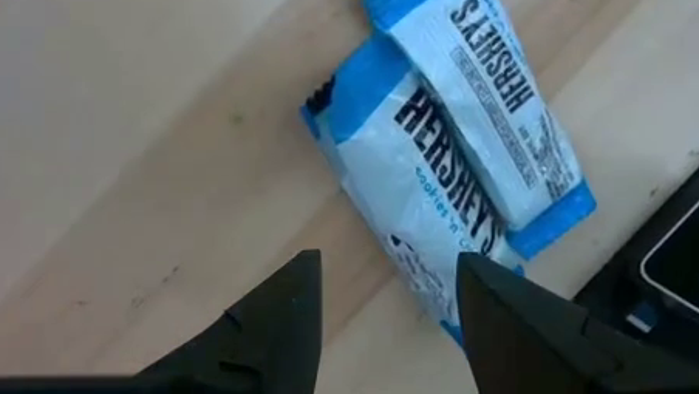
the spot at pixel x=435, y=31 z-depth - 11.6 centimetres.
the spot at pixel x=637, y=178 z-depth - 17.0 centimetres.
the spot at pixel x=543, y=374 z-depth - 7.0 centimetres.
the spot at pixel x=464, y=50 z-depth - 12.0 centimetres.
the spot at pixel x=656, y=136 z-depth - 16.7 centimetres.
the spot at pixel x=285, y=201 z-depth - 13.2 centimetres.
